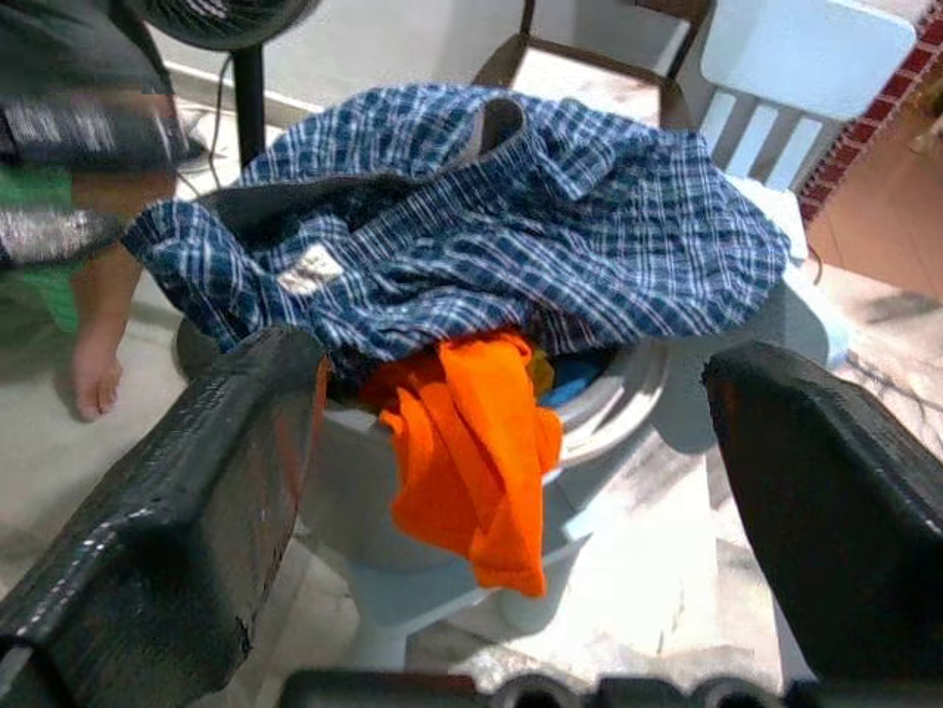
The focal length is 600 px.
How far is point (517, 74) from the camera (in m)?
1.098
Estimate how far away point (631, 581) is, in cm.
95.4
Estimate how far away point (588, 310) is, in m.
0.387
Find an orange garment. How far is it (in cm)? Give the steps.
Position in the image: (472, 444)
Endpoints: (446, 341), (495, 587)
Apparent span = √((495 − 446)² + (587 − 341)²) = 251 px
True span ≈ 14.0 cm
Distance = focal length × true span ÷ apparent span = 600 × 14.0 ÷ 251 = 33.5 cm
